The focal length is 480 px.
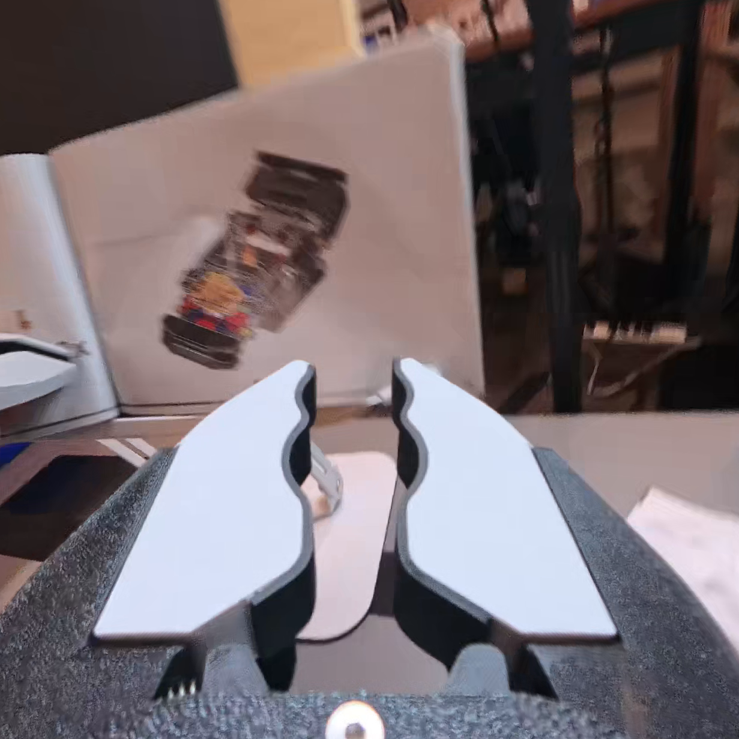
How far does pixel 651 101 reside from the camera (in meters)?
3.79

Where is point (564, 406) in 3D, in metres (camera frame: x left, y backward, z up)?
(-0.174, -0.436, -0.035)

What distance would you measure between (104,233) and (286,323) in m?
0.10

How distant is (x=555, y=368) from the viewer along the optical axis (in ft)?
1.40

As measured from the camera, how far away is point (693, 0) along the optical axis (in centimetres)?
112.1

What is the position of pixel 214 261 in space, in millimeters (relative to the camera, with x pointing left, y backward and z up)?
(66, -206, 45)

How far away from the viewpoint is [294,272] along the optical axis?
19.5 centimetres

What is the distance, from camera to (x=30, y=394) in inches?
7.88

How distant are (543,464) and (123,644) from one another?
0.241ft

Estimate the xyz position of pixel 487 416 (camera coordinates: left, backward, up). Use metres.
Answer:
(-0.025, -0.104, -0.011)

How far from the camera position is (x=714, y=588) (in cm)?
24.7

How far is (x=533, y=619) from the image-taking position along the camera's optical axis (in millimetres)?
63

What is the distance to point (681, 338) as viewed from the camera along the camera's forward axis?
4.693ft

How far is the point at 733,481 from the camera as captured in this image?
0.31 m

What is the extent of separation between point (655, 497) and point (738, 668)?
0.29m
